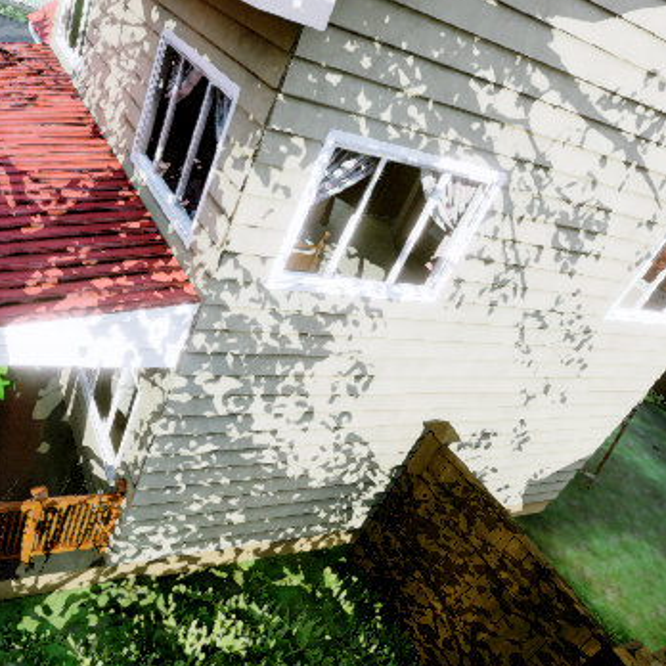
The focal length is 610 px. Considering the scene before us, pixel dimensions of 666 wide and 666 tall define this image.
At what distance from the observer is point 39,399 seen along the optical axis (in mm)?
7973

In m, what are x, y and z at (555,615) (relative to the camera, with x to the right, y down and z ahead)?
(2.10, 2.75, 6.45)

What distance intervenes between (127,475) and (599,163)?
5.59 meters

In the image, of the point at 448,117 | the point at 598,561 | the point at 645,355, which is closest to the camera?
the point at 448,117

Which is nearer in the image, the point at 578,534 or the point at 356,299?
the point at 356,299

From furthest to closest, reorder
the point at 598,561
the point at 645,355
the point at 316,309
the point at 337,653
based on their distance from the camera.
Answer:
the point at 598,561 > the point at 645,355 > the point at 337,653 > the point at 316,309

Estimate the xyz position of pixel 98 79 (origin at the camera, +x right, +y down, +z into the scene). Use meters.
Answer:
(-3.07, -3.32, 7.55)

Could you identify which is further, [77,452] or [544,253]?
[77,452]

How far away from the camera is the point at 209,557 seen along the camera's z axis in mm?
7398

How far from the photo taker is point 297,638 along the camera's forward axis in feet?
23.9

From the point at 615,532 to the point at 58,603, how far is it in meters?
9.89

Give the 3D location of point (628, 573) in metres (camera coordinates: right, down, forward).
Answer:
(4.82, 4.01, 11.27)

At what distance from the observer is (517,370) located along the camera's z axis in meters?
8.07

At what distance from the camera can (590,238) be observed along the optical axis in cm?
705

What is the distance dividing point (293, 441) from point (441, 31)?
4.16 m

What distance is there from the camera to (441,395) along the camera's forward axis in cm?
758

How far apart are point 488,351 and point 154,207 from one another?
163 inches

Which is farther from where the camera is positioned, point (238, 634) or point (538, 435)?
point (538, 435)

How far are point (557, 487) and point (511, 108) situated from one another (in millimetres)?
7750

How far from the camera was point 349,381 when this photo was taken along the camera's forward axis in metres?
6.54

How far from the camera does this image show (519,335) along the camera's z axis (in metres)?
7.58

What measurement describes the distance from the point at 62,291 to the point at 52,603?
364cm

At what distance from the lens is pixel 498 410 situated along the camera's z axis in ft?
27.9
